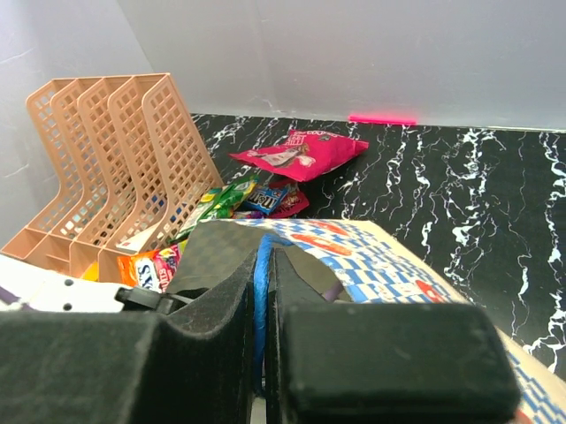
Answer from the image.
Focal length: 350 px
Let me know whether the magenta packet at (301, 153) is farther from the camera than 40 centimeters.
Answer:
Yep.
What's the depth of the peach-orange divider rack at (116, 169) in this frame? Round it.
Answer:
70 centimeters.
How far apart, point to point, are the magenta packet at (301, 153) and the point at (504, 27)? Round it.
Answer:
42 centimeters.
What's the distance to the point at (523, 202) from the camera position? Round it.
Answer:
57 centimeters.
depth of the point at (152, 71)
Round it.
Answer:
103 centimeters.
